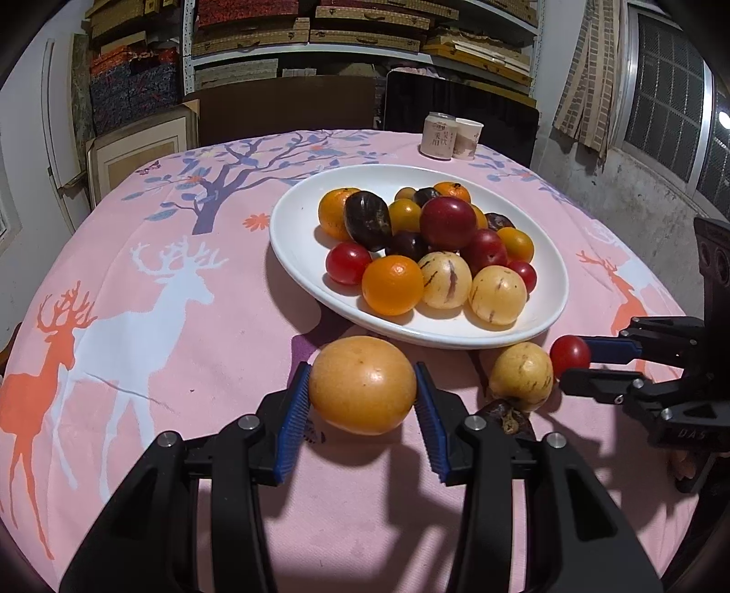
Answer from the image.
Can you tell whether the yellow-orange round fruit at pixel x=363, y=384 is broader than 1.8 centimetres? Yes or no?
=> Yes.
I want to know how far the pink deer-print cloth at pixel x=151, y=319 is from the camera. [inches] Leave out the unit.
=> 6.3
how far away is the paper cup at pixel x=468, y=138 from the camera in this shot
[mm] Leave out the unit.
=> 468
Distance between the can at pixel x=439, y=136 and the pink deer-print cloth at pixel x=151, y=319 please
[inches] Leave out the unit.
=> 20.6
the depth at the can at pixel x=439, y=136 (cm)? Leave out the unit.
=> 44.7
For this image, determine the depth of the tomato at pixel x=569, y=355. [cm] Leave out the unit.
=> 12.9
